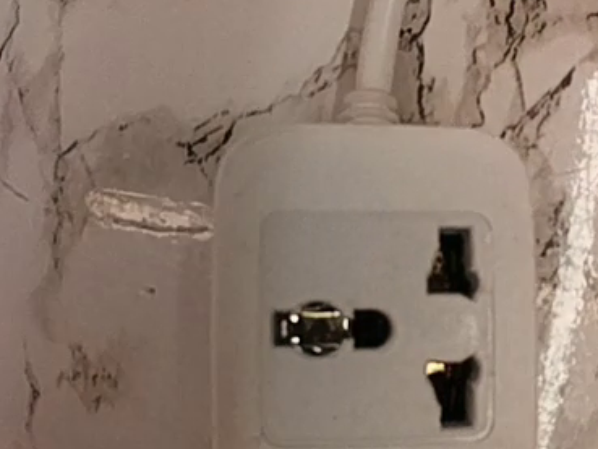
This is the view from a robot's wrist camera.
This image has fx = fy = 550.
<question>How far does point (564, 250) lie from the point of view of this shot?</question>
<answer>Looks like 105 millimeters.</answer>
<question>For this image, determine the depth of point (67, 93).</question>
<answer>125 millimeters, roughly.</answer>
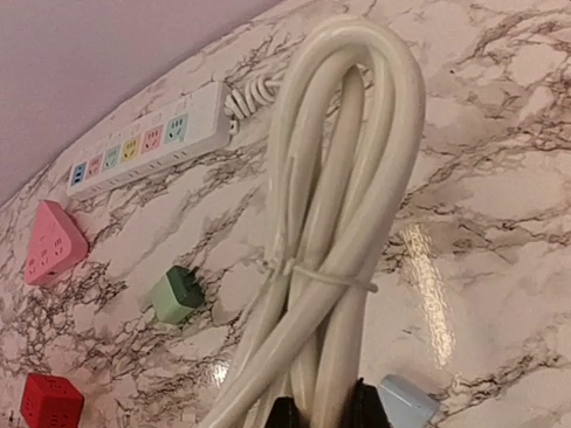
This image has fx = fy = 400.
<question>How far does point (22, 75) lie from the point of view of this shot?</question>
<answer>Looks like 529 millimeters.</answer>
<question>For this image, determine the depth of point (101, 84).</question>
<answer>583 millimeters, roughly.</answer>
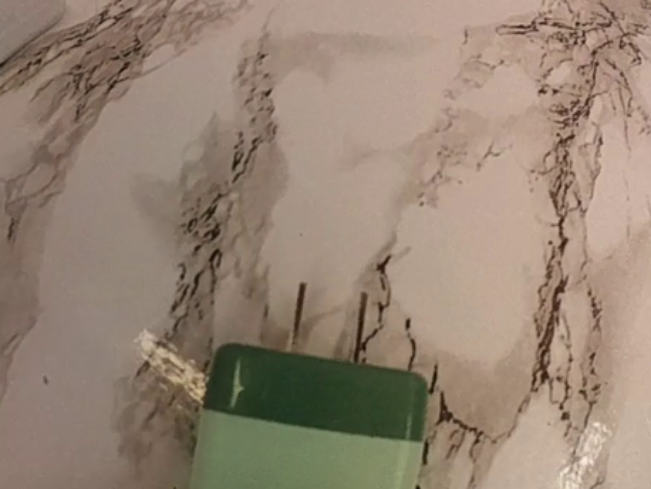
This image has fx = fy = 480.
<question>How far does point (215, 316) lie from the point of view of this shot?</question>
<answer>Looks like 112 millimeters.</answer>
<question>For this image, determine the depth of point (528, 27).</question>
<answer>166 millimeters, roughly.</answer>
